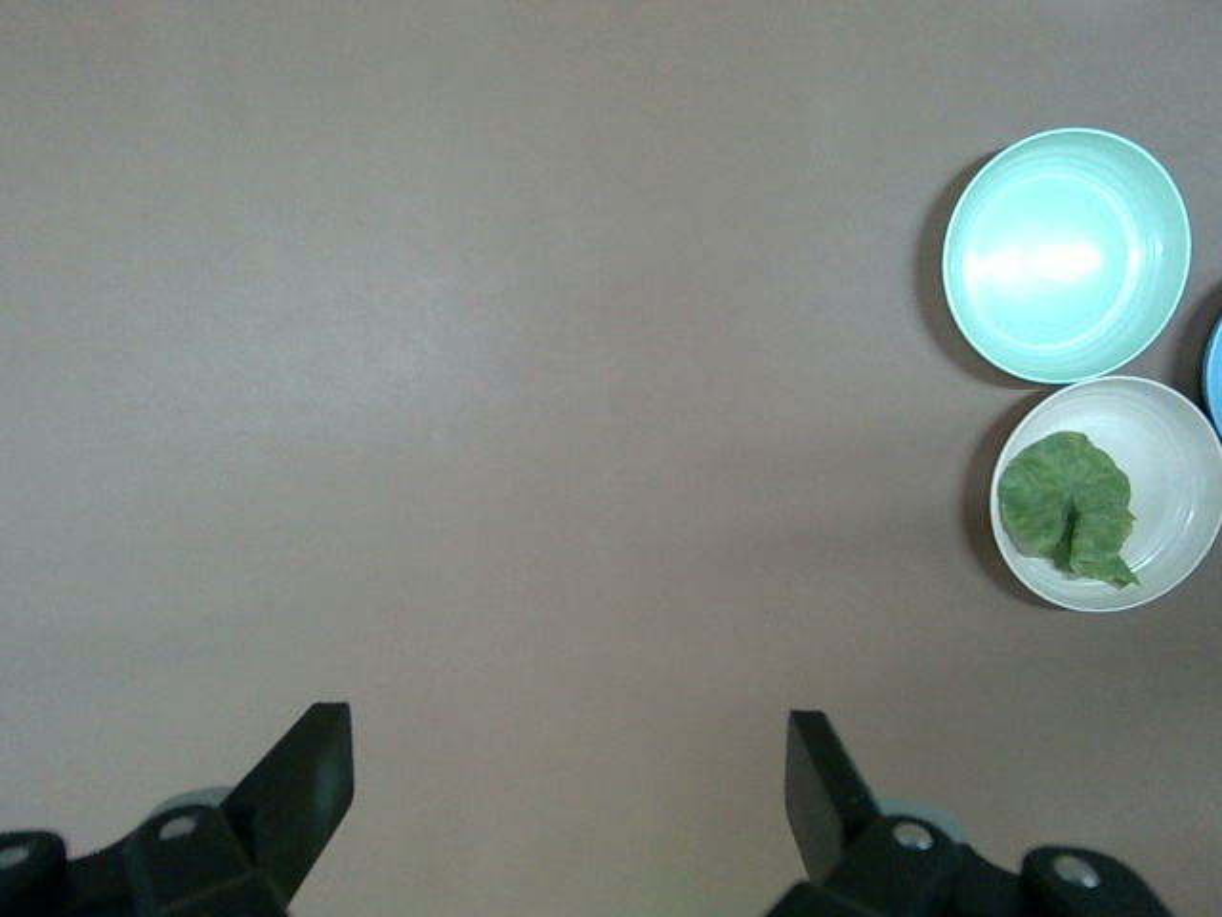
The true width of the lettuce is 101mm.
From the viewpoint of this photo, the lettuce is 612mm away.
